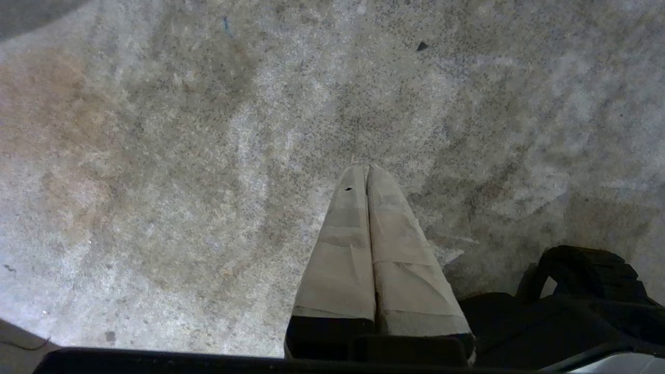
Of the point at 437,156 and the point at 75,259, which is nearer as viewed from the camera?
the point at 437,156

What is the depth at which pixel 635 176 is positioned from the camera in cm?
46.1

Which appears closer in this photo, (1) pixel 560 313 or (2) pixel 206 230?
(1) pixel 560 313

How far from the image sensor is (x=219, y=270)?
1.709ft

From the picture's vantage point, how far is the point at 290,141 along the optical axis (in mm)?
462

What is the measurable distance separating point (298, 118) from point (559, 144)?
355mm

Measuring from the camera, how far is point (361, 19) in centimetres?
41.7

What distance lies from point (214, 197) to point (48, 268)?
0.30m

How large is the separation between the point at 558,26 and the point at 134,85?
1.798 ft

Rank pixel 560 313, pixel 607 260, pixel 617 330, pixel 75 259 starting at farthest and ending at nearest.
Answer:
1. pixel 75 259
2. pixel 607 260
3. pixel 560 313
4. pixel 617 330

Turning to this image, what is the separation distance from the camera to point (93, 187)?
491mm

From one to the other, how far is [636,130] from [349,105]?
15.07 inches

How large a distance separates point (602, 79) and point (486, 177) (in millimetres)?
184

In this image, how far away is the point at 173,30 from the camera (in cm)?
42.7

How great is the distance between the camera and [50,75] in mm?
448

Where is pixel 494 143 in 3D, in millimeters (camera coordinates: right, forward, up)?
(219, 454, 66)

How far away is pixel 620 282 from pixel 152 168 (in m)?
0.61

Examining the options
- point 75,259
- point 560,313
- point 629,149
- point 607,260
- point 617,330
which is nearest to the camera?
point 617,330

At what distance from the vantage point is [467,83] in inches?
17.07

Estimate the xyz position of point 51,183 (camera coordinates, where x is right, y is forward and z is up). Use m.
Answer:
(-0.412, 0.492, 0.012)

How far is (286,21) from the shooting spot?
42.0cm

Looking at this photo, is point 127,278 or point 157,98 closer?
point 157,98

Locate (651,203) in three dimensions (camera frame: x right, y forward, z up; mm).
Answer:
(449, 471, -17)
